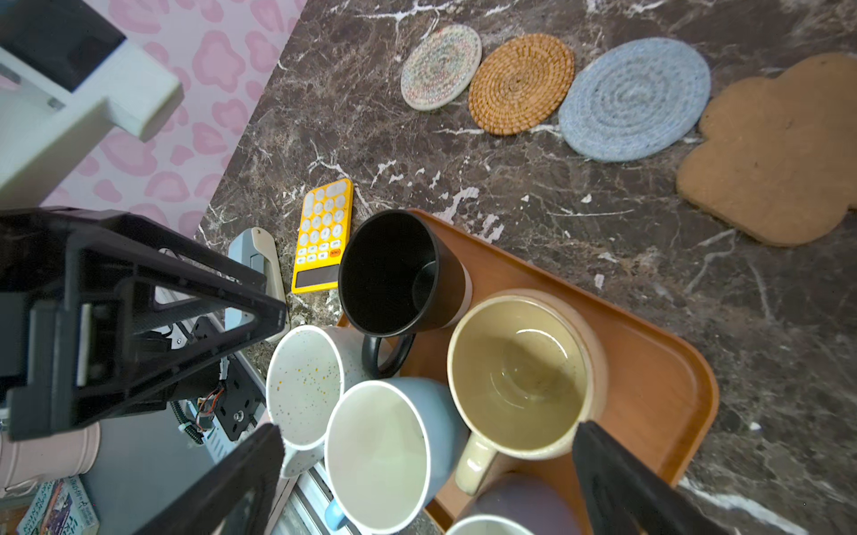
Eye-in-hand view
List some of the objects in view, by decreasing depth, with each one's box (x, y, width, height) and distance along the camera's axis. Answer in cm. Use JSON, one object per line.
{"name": "yellow calculator", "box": [291, 179, 63, 115], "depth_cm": 38.5}
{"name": "brown woven coaster", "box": [469, 34, 105, 101], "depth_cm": 31.1}
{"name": "black mug", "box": [338, 210, 134, 169], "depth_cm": 29.2}
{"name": "white speckled mug", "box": [266, 325, 106, 152], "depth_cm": 28.2}
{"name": "blue woven coaster", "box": [559, 37, 152, 125], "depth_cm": 25.5}
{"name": "beige mug", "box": [447, 289, 161, 206], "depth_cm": 25.2}
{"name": "light blue mug", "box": [324, 378, 144, 157], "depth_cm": 23.0}
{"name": "orange tray", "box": [401, 209, 318, 324], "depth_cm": 21.1}

